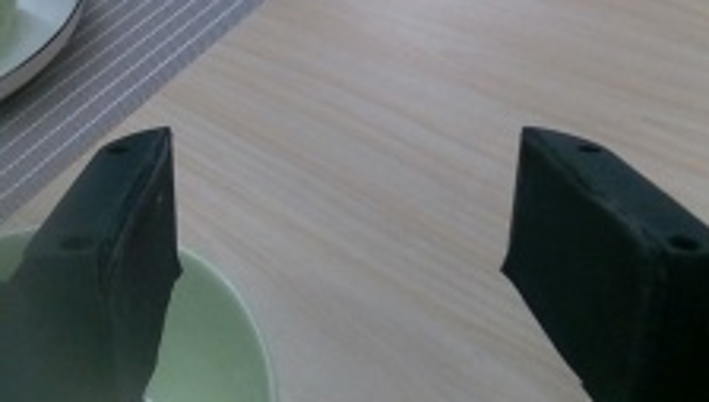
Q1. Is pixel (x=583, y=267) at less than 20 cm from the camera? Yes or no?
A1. Yes

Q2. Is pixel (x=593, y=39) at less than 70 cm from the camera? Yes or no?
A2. Yes

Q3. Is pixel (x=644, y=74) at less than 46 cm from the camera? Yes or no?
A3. Yes

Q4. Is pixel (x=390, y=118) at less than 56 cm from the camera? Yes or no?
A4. Yes

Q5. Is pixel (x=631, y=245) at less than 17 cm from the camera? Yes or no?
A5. Yes

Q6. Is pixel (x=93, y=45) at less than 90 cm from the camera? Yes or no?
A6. Yes

